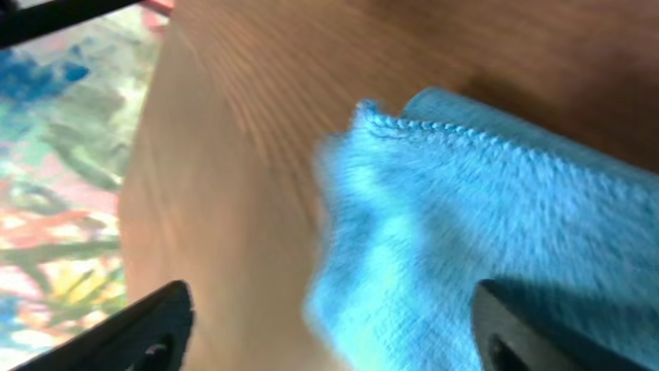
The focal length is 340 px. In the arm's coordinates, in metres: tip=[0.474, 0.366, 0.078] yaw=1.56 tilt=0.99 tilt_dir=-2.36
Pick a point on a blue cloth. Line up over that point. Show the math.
Blue cloth: at (470, 199)
Spot straight below the gripper: (413, 294)
Offset right in the picture ~ 0.023 m
Offset up in the picture ~ 0.034 m
Picture right, in the arm's axes = (cos(yaw), sin(yaw)) = (cos(1.56), sin(1.56)) = (0.011, 1.000)
Picture up, in the arm's axes = (-sin(yaw), cos(yaw)) = (-1.000, 0.011)
Move = offset right * picture right + offset up * picture up = 0.023 * (0.011, 1.000) + 0.034 * (-1.000, 0.011) = (-0.034, 0.023) m
Goal = tip + move = (0.474, 0.366) + (-0.034, 0.023) = (0.440, 0.389) m
Distance to move = sqrt((-0.034)**2 + 0.023**2) = 0.041 m
Already lined up (within 0.02 m)? 0.041 >= 0.02, so no
